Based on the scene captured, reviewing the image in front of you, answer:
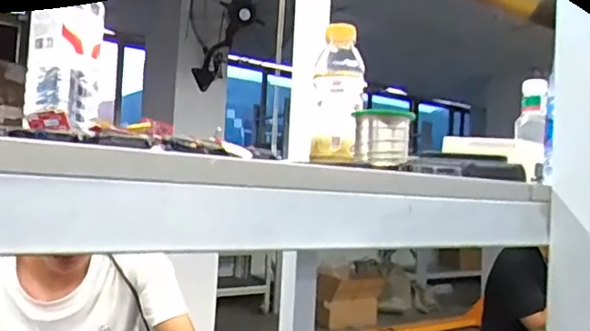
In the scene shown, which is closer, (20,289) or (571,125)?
(571,125)

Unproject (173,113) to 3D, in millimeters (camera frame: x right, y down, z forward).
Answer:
(-598, -257, 2733)

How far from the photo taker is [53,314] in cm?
97.4

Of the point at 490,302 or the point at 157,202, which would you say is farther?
the point at 490,302

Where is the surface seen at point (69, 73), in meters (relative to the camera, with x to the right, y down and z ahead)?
(-0.223, -0.091, 0.549)

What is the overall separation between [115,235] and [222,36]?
2374 millimetres

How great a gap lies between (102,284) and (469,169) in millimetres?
733

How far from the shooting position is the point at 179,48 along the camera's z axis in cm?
263.2

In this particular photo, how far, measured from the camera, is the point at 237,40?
256.8 centimetres

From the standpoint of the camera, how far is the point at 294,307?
0.827 m

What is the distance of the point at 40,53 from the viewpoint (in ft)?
1.806

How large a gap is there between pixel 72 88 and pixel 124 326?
642 millimetres

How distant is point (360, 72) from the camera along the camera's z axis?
0.693m

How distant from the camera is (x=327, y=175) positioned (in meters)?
0.381

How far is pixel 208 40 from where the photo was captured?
260.1cm

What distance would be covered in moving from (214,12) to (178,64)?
1.048 ft

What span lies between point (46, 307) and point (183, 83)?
1.845 meters

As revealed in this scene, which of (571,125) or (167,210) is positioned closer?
(167,210)

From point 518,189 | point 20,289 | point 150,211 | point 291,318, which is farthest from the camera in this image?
point 20,289

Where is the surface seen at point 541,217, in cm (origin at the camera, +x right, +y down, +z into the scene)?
(22.3, 4.7, 50.3)

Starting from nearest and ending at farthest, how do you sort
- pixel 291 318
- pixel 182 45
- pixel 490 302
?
pixel 291 318, pixel 490 302, pixel 182 45

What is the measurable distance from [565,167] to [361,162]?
0.633 ft

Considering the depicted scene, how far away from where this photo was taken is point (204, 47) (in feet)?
8.591
